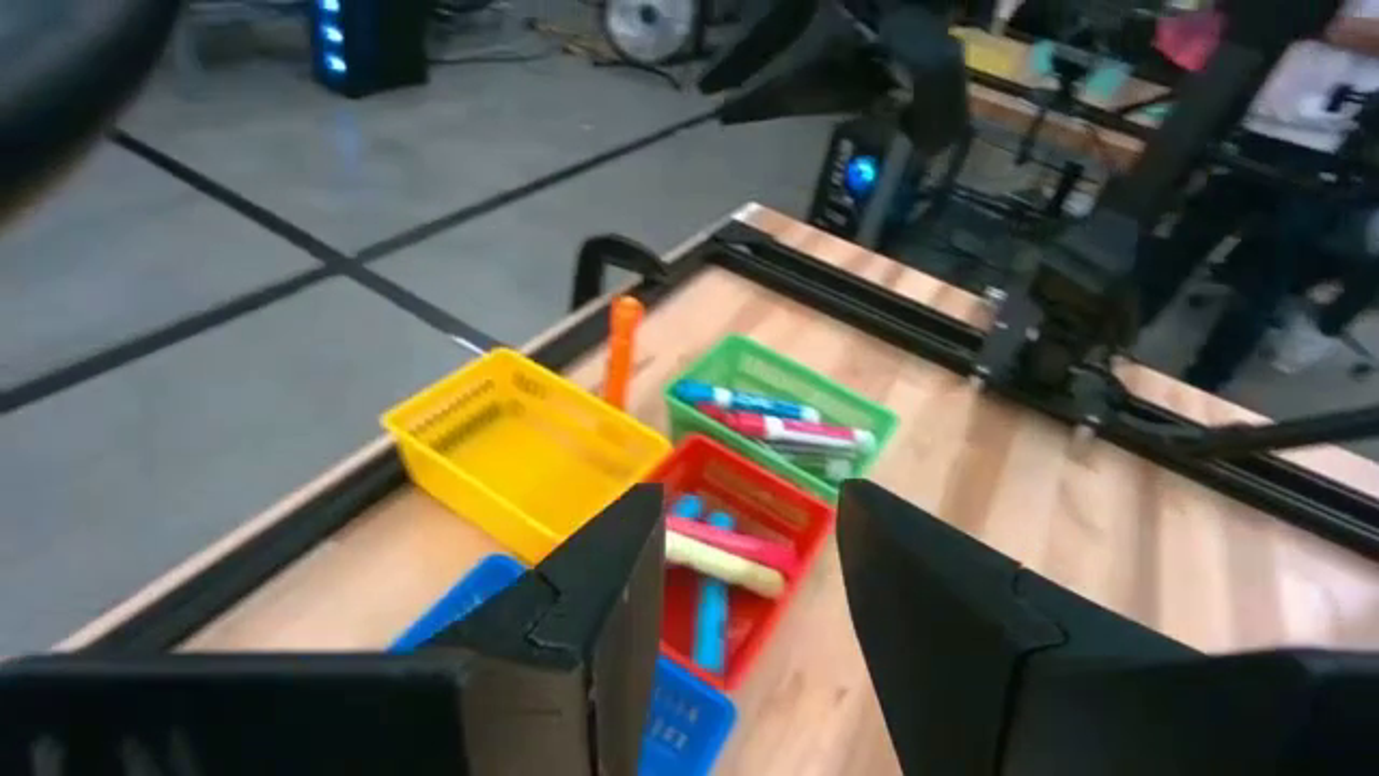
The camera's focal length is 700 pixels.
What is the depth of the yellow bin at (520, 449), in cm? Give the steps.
Real size ~ 11.7 cm
Edges: (466, 517), (563, 380)
Size in pixels = sqrt((563 - 466)**2 + (517 - 380)**2) = 168 px
Depth = focal length * real size / size in pixels = 700 * 11.7 / 168 = 48.7 cm
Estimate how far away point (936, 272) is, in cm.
242.6
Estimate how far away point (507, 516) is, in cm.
40.5
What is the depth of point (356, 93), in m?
3.13
